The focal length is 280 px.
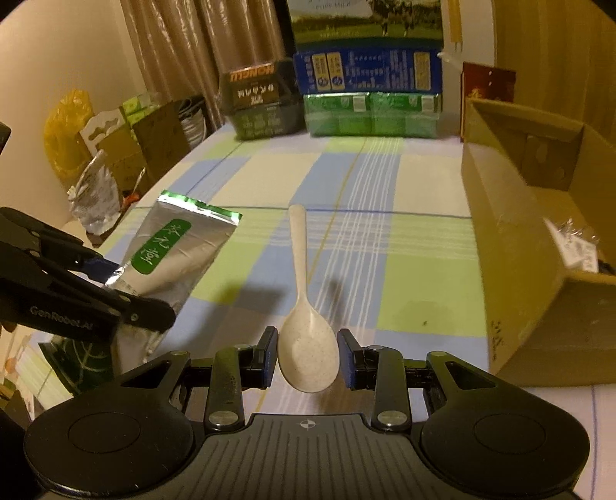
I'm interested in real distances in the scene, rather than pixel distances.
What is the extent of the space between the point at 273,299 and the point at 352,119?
1.307 ft

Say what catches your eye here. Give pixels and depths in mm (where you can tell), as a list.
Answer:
- open brown cardboard box [512, 246]: 165 mm
- spoon [304, 308]

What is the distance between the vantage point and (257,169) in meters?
0.490

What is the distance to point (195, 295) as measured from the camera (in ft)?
0.988

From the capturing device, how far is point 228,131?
68.2cm

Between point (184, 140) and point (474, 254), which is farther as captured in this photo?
point (184, 140)

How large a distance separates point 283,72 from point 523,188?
518 mm

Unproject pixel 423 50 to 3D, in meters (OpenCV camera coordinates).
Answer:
(0.197, -0.365, 0.357)

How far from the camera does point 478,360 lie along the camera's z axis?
19.6 centimetres

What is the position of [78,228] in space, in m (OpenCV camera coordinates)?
(-1.177, -0.198, 1.136)

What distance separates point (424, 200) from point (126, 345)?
1.183 feet

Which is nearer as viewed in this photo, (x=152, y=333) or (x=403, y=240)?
(x=152, y=333)

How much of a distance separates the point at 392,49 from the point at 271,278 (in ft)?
1.416

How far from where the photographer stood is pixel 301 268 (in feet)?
0.574

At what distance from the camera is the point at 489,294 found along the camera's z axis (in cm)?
21.4

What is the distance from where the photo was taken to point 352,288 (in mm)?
274

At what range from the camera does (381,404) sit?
64mm

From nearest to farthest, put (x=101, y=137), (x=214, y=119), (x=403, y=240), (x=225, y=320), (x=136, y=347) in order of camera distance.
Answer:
(x=136, y=347)
(x=225, y=320)
(x=403, y=240)
(x=101, y=137)
(x=214, y=119)
